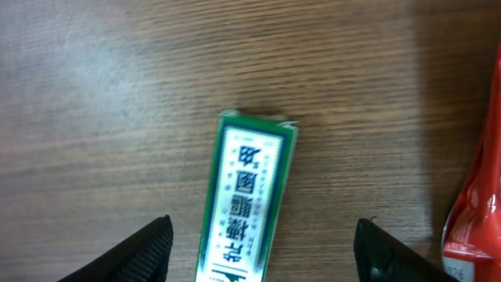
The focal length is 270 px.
[request] To keep the packet @ column 255, row 144 from colliding with the red wrapper @ column 479, row 235, which sideways direction in the image should it not be moved, left or right?
Options: right | left
[reply] right
[request] Tracing a straight line with your finger from the packet @ column 255, row 144 toward the red wrapper @ column 479, row 235, do you move left or right?
Options: left | right
[reply] right
